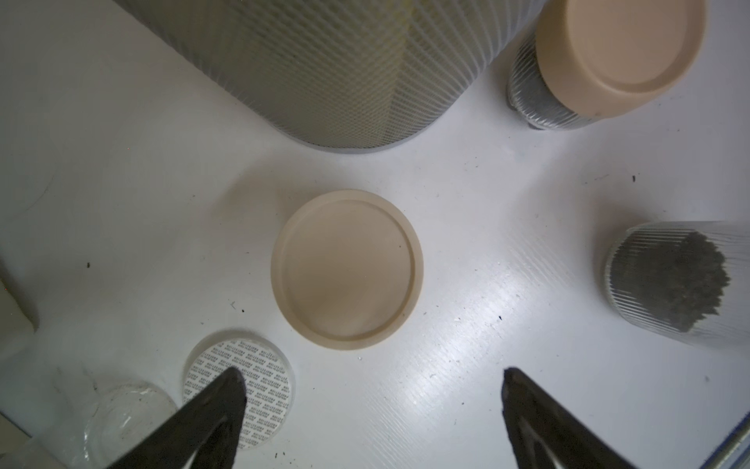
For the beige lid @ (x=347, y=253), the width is 7.7 centimetres.
